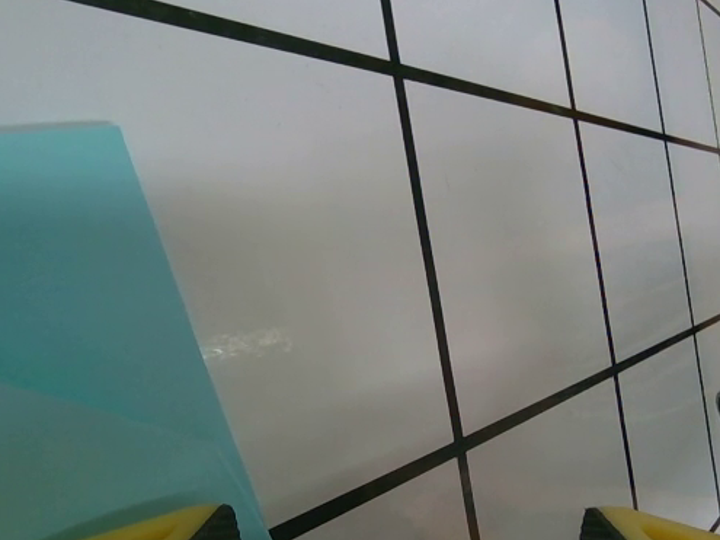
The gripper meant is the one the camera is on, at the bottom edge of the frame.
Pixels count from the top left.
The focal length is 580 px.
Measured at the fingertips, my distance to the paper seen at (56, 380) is 6 centimetres.
